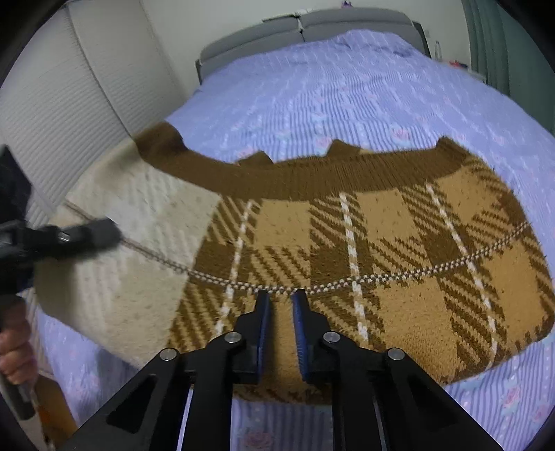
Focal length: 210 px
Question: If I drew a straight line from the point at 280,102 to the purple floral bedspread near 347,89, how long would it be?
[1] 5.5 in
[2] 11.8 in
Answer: [1]

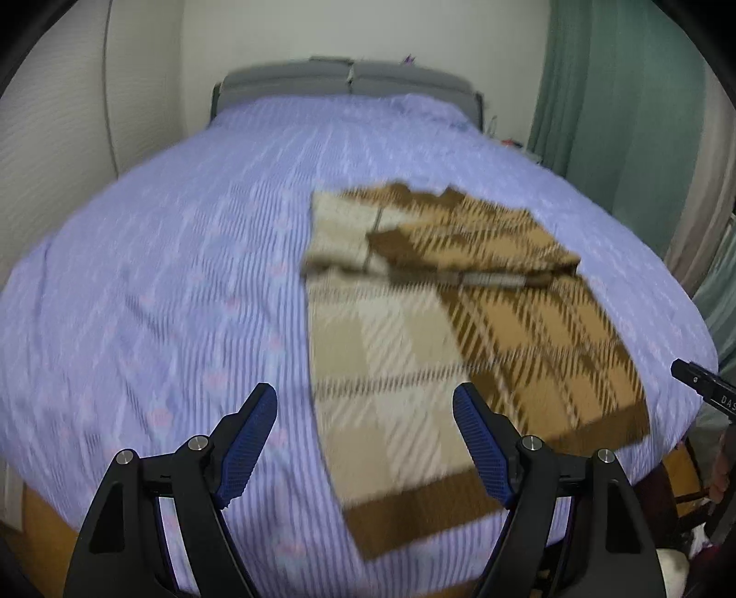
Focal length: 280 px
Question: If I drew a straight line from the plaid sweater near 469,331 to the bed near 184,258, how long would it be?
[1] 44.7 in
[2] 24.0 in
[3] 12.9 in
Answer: [3]

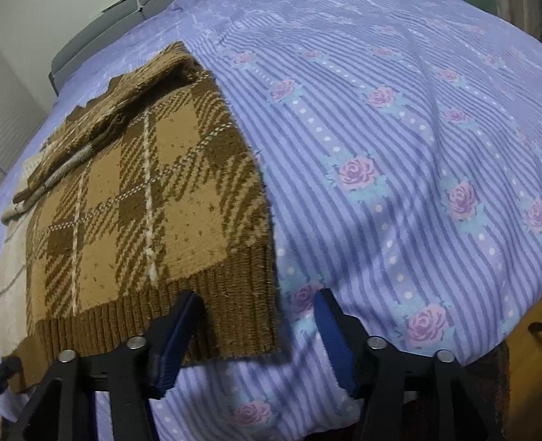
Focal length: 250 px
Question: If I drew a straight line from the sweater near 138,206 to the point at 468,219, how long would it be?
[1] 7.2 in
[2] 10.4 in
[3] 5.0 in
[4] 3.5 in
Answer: [1]

